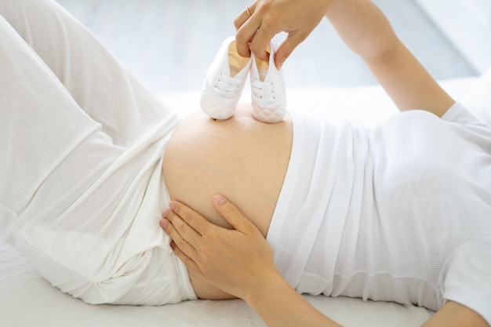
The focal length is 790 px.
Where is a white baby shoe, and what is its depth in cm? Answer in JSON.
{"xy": [224, 81], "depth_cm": 100.1}
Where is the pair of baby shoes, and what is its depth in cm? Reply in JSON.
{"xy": [234, 82], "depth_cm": 100.2}
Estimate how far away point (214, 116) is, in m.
1.02
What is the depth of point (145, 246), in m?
0.95
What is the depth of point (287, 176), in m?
0.97
